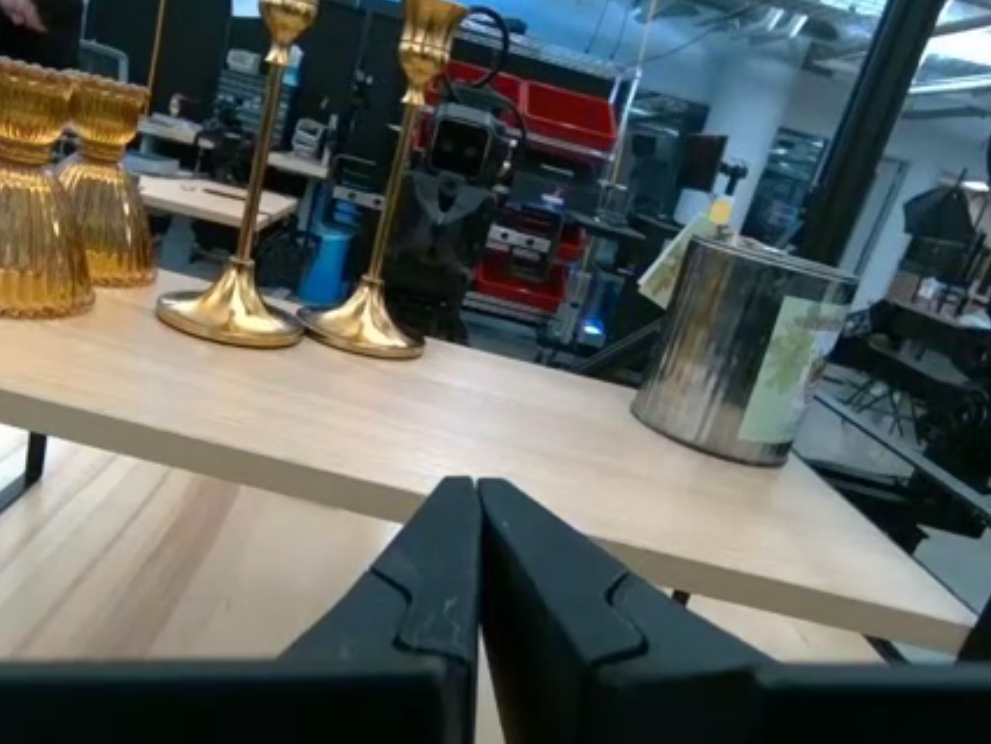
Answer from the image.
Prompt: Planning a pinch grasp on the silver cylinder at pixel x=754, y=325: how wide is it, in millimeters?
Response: 69 mm

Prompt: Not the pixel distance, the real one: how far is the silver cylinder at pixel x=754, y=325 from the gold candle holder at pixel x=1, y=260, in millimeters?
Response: 308 mm

